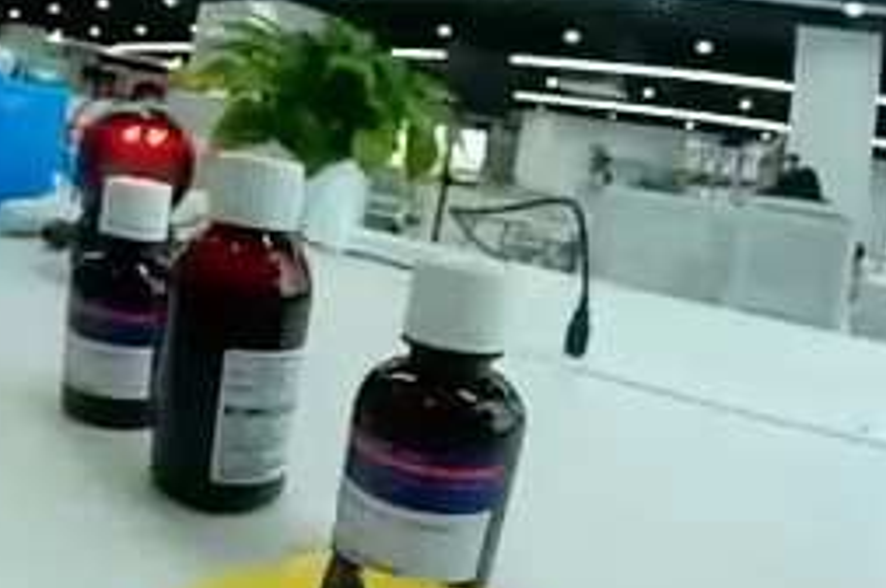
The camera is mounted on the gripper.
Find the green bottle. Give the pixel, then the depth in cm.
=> not visible
Find the tallest bottle and give the pixel.
=> <236, 334>
Where in the image can you see a squat bottle?
=> <432, 425>
